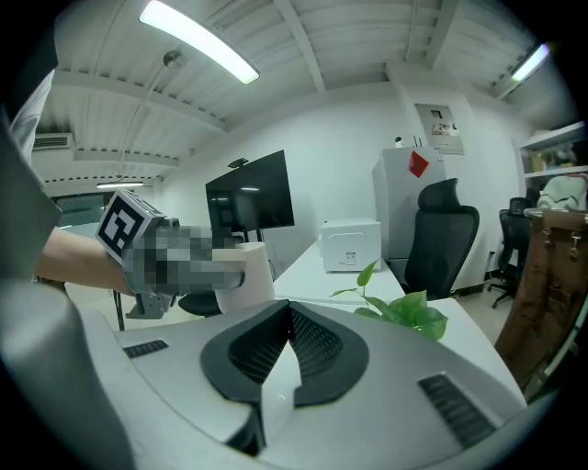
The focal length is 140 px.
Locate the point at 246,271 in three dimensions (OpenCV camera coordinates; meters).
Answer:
(-0.047, 0.041, 0.142)

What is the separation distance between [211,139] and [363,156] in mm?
2581

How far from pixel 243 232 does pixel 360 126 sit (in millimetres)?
1873

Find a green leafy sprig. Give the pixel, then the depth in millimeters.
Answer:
(404,308), 171 millimeters

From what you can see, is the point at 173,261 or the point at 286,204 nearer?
the point at 173,261

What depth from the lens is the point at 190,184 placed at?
2461 millimetres

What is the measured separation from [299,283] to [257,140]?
6.496 feet

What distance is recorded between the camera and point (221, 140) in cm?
200.0

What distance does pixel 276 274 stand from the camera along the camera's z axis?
192.2 centimetres

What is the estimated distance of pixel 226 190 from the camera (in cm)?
146.5

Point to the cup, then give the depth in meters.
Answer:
(249, 275), 0.144 meters

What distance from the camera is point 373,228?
1.960 feet

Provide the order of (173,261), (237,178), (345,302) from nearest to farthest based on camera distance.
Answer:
(173,261), (345,302), (237,178)

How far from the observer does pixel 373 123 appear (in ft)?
3.832

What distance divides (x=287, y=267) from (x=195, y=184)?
2.454 m

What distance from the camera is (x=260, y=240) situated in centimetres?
156.8

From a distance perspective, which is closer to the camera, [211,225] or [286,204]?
[286,204]

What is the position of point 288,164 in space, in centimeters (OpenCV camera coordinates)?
(-3.5, -86.5, 163.5)

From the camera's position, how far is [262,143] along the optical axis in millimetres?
1722
